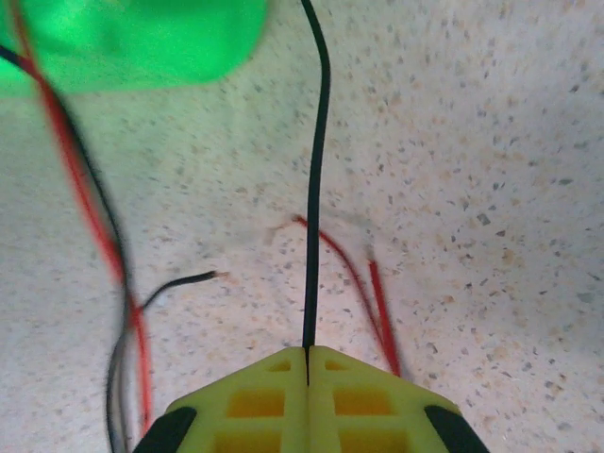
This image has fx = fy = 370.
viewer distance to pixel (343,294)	15.7 cm
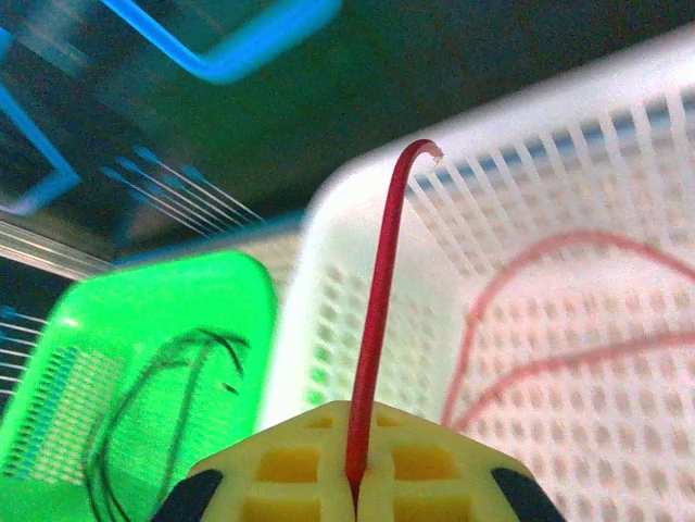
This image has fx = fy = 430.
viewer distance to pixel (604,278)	21.4 cm
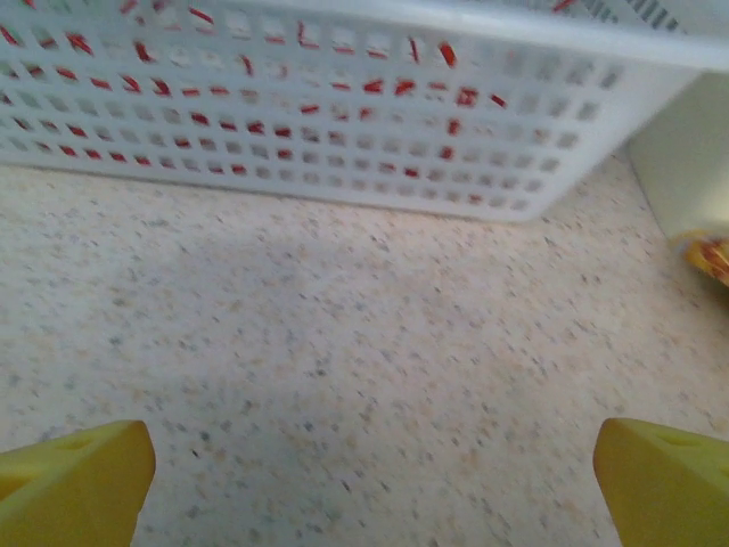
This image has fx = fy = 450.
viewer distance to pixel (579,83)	13.4 cm
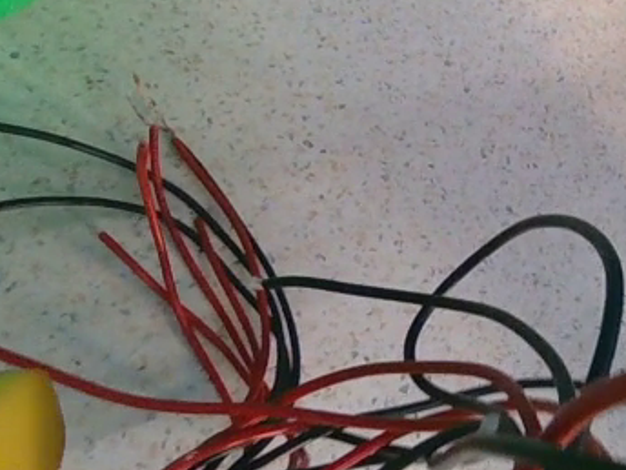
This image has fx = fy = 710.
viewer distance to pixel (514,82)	38.1 cm
